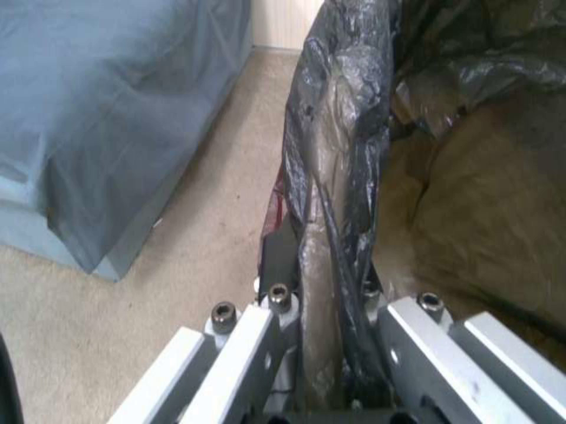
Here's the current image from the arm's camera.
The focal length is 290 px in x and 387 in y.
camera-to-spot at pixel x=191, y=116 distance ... 59.4 centimetres
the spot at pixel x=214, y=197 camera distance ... 69.5 centimetres
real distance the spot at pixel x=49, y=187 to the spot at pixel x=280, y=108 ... 64.1 centimetres
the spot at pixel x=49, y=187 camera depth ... 34.3 centimetres
